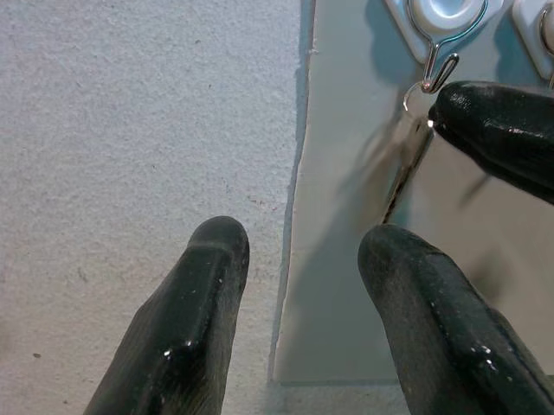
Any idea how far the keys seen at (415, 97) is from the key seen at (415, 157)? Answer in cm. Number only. 2.6
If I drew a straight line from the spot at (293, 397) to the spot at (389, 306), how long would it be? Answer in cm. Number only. 14.4
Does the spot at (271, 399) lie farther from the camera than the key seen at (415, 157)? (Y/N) Y
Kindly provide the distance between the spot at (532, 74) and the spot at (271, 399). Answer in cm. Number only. 20.6
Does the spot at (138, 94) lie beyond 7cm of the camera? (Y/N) Y
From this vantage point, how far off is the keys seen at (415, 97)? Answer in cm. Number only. 14.8
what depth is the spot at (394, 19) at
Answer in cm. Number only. 13.8
